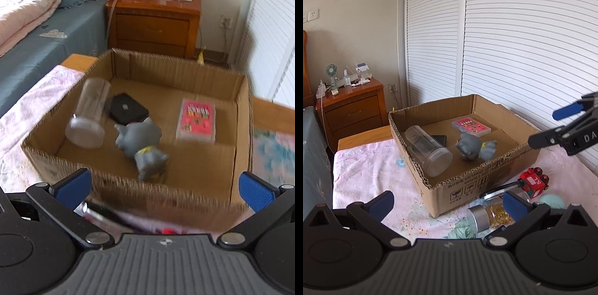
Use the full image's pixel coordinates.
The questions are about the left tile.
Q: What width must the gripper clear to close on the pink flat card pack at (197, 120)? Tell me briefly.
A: It's about 5.6 cm across.
